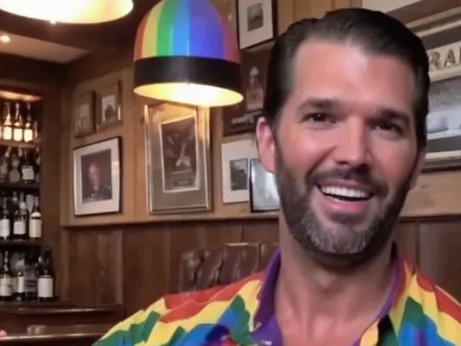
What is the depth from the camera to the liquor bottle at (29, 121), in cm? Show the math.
Edges: (29, 102), (29, 142)
Real span across the line of sight ≈ 26.9 cm
Apparent span = 142 - 102 = 40 px
Focal length ≈ 750 px
Distance from the camera = focal length * real span / apparent span = 750 * 26.9 / 40 = 504.4 cm
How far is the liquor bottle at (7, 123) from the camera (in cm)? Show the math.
Edges: (7, 102), (7, 140)
Real span across the line of sight ≈ 25.2 cm
Apparent span = 140 - 102 = 38 px
Distance from the camera = focal length * real span / apparent span = 750 * 25.2 / 38 = 497.4 cm
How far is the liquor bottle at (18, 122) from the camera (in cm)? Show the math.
Edges: (18, 102), (17, 141)
Real span across the line of sight ≈ 26.3 cm
Apparent span = sqrt((18 - 17)^2 + (141 - 102)^2) = 39 px
Distance from the camera = focal length * real span / apparent span = 750 * 26.3 / 39 = 505.8 cm
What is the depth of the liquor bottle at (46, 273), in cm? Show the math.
Edges: (45, 247), (45, 300)
Real span across the line of sight ≈ 34.9 cm
Apparent span = 300 - 247 = 53 px
Distance from the camera = focal length * real span / apparent span = 750 * 34.9 / 53 = 493.9 cm
